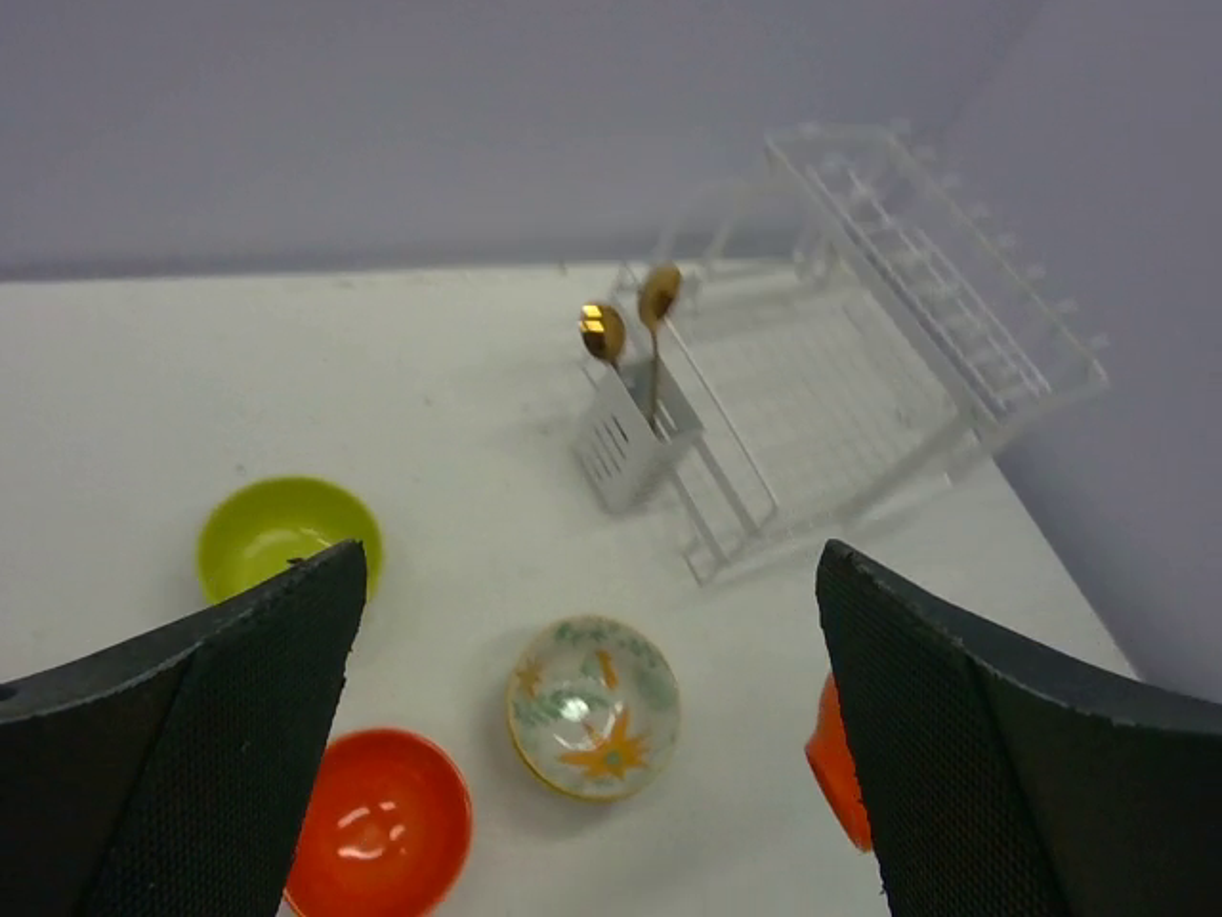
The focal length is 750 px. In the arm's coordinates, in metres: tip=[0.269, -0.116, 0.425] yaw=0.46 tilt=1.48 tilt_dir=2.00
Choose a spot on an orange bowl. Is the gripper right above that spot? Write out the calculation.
Orange bowl: pixel (384, 841)
Going straight down, the gripper lands at: (403, 868)
Offset right in the picture ≈ -0.014 m
Offset up in the picture ≈ 0.015 m
Picture right, in the arm's axes = (cos(yaw), sin(yaw)) = (cos(0.46), sin(0.46)) = (0.896, 0.444)
Picture up, in the arm's axes = (-sin(yaw), cos(yaw)) = (-0.444, 0.896)
Move = offset right · picture right + offset up · picture up = -0.014 · (0.896, 0.444) + 0.015 · (-0.444, 0.896) = (-0.019, 0.007) m
Target = tip + move = (0.269, -0.116) + (-0.019, 0.007) = (0.250, -0.109) m
Length of the move = √((-0.019)² + 0.007²) = 0.02025 m
Lined up (within 0.02 m)? 0.02025 ≥ 0.02, so no
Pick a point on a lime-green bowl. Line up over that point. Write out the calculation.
Lime-green bowl: pixel (277, 520)
Going straight down, the gripper lands at: (403, 868)
Offset right in the picture ≈ -0.122 m
Offset up in the picture ≈ 0.208 m
Picture right, in the arm's axes = (cos(yaw), sin(yaw)) = (cos(0.46), sin(0.46)) = (0.896, 0.444)
Picture up, in the arm's axes = (-sin(yaw), cos(yaw)) = (-0.444, 0.896)
Move = offset right · picture right + offset up · picture up = -0.122 · (0.896, 0.444) + 0.208 · (-0.444, 0.896) = (-0.202, 0.132) m
Target = tip + move = (0.269, -0.116) + (-0.202, 0.132) = (0.067, 0.016) m
Length of the move = √((-0.202)² + 0.132²) = 0.241 m
Lined up before moving (within 0.02 m)? 0.241 ≥ 0.02, so no
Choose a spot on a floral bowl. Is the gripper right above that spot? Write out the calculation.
Floral bowl: pixel (592, 705)
Going straight down, the gripper lands at: (403, 868)
Offset right in the picture ≈ 0.118 m
Offset up in the picture ≈ 0.111 m
Picture right, in the arm's axes = (cos(yaw), sin(yaw)) = (cos(0.46), sin(0.46)) = (0.896, 0.444)
Picture up, in the arm's axes = (-sin(yaw), cos(yaw)) = (-0.444, 0.896)
Move = offset right · picture right + offset up · picture up = 0.118 · (0.896, 0.444) + 0.111 · (-0.444, 0.896) = (0.056, 0.152) m
Target = tip + move = (0.269, -0.116) + (0.056, 0.152) = (0.325, 0.036) m
Length of the move = √(0.056² + 0.152²) = 0.162 m
Lined up (within 0.02 m)? 0.162 ≥ 0.02, so no
